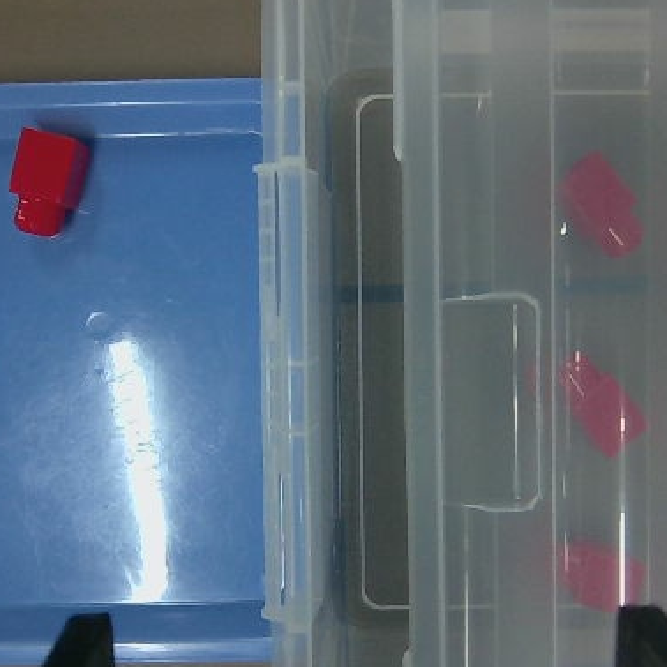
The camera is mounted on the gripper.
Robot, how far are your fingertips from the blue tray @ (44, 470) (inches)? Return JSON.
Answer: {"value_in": 14.8}
